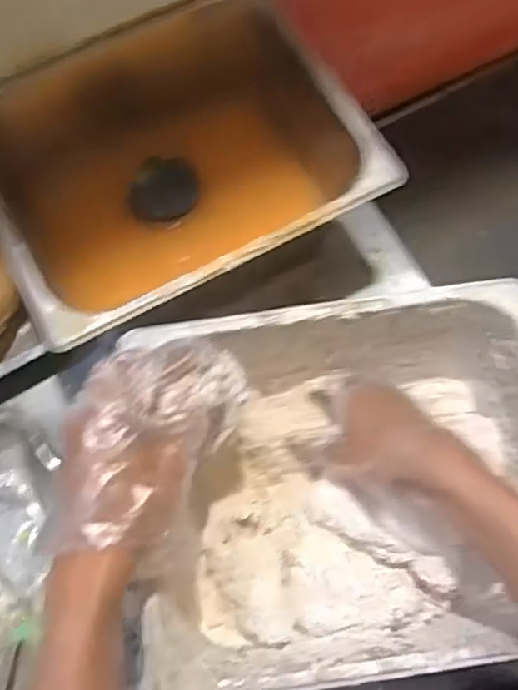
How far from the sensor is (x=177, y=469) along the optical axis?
39.0cm

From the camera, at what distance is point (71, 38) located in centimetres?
58.8

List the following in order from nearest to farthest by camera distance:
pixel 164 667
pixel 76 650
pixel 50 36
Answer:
pixel 76 650
pixel 164 667
pixel 50 36

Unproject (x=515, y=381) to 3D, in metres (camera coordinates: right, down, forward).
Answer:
(0.207, 0.030, 0.534)

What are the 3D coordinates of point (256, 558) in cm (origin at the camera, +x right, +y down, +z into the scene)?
(-0.3, 16.7, 50.7)

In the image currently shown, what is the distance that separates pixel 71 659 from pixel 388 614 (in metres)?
0.24

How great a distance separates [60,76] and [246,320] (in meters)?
0.32

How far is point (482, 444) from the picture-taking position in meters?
0.58

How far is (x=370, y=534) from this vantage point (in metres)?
0.50

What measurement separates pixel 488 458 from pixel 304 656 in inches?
9.28

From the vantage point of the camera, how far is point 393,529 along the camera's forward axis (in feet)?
1.63

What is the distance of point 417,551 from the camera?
493 millimetres

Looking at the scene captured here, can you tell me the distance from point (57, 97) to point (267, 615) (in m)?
0.51

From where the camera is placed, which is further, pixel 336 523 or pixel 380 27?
pixel 380 27

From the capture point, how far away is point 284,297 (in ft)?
2.21

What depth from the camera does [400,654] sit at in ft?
1.44

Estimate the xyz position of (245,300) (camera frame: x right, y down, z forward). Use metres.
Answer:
(-0.015, -0.047, 0.667)

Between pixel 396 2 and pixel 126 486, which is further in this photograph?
pixel 396 2

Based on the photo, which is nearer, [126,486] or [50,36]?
[126,486]

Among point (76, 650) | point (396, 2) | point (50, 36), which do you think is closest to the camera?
point (76, 650)

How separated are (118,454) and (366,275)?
0.41 metres

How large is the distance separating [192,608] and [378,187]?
1.229 ft

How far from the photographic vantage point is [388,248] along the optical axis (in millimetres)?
691
